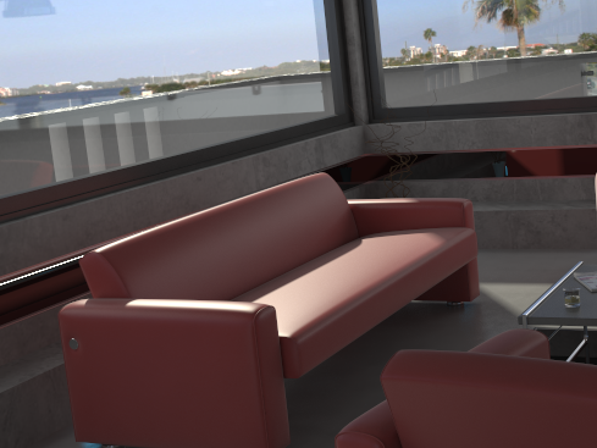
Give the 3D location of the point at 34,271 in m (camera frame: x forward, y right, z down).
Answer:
(5.70, -1.33, 0.24)

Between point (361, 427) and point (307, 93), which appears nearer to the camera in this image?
point (361, 427)

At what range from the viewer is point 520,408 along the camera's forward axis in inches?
105

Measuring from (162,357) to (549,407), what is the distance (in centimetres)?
240

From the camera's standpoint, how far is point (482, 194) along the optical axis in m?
8.58

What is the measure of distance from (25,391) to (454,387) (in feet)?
9.66

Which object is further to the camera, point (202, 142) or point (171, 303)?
point (202, 142)

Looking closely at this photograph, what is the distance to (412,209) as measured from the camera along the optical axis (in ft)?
21.9

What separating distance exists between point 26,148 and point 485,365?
3.71 meters

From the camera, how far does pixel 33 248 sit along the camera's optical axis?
18.7ft

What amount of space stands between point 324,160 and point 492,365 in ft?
18.7

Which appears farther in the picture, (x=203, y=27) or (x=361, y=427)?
(x=203, y=27)

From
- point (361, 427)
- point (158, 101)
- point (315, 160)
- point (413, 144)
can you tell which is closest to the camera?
point (361, 427)

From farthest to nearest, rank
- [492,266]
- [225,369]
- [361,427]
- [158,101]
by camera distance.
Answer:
[492,266]
[158,101]
[225,369]
[361,427]

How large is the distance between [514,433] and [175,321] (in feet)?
7.17

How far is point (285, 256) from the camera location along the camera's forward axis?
6095 mm

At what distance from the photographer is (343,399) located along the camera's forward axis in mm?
5283

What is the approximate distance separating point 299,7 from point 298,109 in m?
0.79

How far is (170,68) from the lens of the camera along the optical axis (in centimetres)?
694

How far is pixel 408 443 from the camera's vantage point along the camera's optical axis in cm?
300

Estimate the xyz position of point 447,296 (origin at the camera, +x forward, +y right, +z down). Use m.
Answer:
(6.69, 0.92, 0.45)

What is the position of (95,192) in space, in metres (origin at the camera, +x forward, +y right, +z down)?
(6.22, -1.12, -0.18)

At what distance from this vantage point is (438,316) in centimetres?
653
